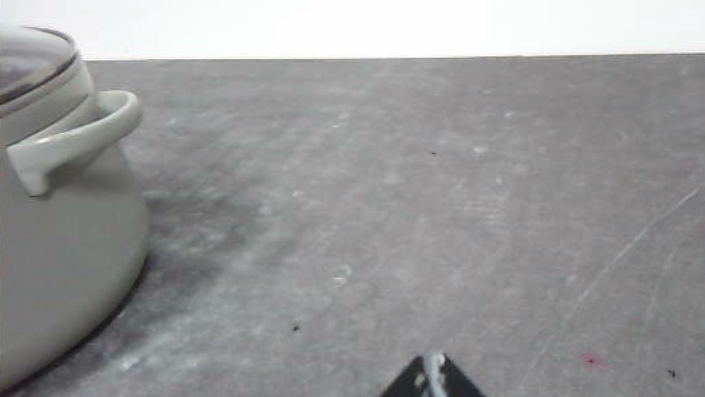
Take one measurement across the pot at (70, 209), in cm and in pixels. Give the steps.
True size ≈ 17.0 cm
Edge pixels: (70, 39), (70, 346)
Apparent size = 346 − 39 = 307 px
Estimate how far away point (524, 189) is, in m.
0.447
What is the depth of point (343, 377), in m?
0.299
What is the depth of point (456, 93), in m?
0.639
